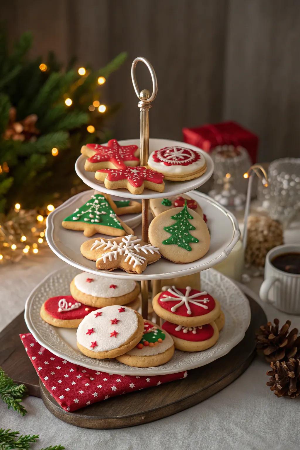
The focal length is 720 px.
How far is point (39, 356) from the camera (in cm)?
81.6
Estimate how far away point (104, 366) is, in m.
0.784
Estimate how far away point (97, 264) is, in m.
0.761
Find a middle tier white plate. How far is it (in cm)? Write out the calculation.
Location: (162, 266)
Opposite edges: (51, 249), (238, 238)
Span in the image = √((238 − 51)² + (249 − 238)²) = 187 px
True span ≈ 21.0 cm
Distance from the camera = focal length × true span / span in the image = 720 × 21.0 / 187 = 80.9 cm
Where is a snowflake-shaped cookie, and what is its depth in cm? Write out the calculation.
Location: (121, 253)
Opposite edges: (80, 250), (159, 256)
Span in the image = √((159 − 80)² + (256 − 250)²) = 79 px
True span ≈ 8.5 cm
Distance from the camera = focal length × true span / span in the image = 720 × 8.5 / 79 = 77.5 cm
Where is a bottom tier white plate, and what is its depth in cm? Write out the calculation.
Location: (113, 366)
Opposite edges: (28, 326), (247, 326)
Span in the image = 247 − 28 = 219 px
True span ≈ 25.9 cm
Distance from the camera = focal length × true span / span in the image = 720 × 25.9 / 219 = 85.2 cm
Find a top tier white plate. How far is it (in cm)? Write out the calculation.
Location: (148, 192)
Opposite edges: (79, 176), (212, 171)
Span in the image = √((212 − 79)² + (176 − 171)²) = 133 px
True span ≈ 14.5 cm
Distance from the camera = focal length × true span / span in the image = 720 × 14.5 / 133 = 78.5 cm
